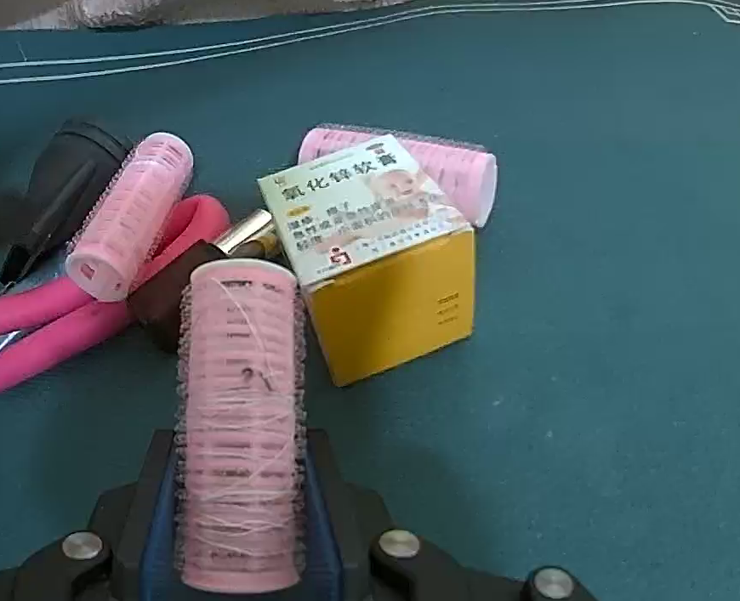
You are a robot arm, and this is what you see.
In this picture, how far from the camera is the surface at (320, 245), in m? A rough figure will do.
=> The camera is 0.12 meters from the surface at (320, 245).
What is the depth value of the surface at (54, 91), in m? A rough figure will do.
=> Around 0.33 meters.
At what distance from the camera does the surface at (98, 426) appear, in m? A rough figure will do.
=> Its depth is about 0.15 meters.
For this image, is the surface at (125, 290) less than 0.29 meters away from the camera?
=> Yep.
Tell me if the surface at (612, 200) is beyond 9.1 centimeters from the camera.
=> Yep.
